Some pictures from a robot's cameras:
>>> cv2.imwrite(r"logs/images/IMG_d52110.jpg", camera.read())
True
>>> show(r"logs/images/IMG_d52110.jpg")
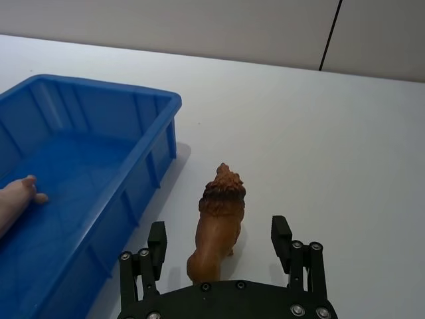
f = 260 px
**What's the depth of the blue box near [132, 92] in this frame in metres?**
Approx. 0.269 metres.

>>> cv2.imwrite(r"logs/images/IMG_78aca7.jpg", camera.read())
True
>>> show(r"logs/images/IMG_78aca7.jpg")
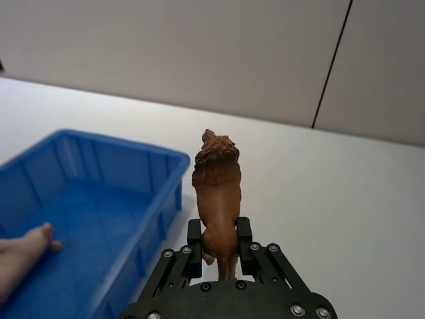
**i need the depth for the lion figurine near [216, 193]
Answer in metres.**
Approx. 0.164 metres.

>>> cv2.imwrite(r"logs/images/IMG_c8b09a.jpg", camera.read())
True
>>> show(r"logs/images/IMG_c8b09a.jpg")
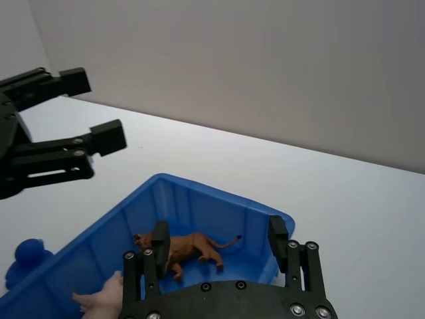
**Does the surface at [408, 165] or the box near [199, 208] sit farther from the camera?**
The surface at [408, 165].

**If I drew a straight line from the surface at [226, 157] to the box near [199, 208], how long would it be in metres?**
Approx. 0.189 metres.

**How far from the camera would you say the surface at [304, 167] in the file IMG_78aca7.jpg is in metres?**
Approx. 0.423 metres.

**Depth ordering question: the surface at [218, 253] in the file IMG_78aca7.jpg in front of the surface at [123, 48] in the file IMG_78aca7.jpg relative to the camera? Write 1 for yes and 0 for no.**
1

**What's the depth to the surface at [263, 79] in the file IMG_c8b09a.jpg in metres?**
Approx. 0.486 metres.

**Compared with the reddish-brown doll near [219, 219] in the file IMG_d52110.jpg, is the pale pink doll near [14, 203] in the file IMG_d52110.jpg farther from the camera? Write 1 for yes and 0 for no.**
1

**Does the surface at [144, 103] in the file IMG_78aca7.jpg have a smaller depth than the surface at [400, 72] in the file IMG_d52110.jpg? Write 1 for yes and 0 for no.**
0

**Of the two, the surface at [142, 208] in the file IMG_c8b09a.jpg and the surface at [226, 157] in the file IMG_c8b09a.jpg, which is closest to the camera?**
The surface at [142, 208] in the file IMG_c8b09a.jpg.

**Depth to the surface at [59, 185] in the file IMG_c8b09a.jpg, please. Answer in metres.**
Approx. 0.442 metres.

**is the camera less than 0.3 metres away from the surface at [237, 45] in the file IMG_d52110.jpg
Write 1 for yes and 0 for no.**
0

